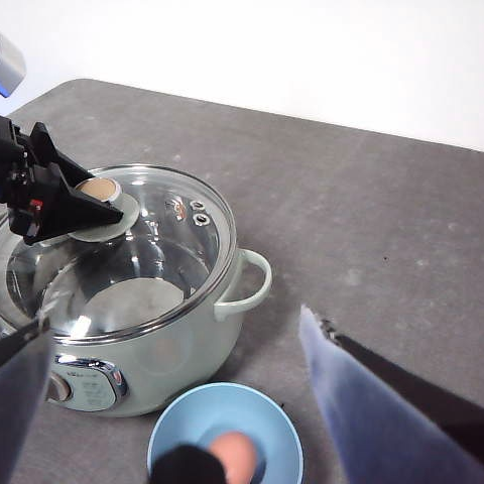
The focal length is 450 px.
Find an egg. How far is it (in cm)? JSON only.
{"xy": [234, 449], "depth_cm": 37.2}
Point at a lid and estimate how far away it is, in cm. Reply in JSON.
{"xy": [113, 289], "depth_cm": 54.8}
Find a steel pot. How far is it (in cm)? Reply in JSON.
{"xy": [137, 338], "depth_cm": 35.4}
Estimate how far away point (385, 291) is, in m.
0.525
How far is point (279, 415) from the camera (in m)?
0.377
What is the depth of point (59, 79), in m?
1.142
